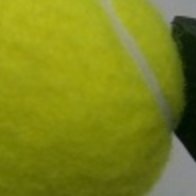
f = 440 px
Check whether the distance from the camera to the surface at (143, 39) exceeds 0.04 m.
yes
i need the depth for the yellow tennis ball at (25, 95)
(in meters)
0.076
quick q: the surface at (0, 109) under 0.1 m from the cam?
yes
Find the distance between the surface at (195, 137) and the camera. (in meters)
0.107
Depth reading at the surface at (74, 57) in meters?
0.079
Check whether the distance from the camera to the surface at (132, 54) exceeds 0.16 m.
no
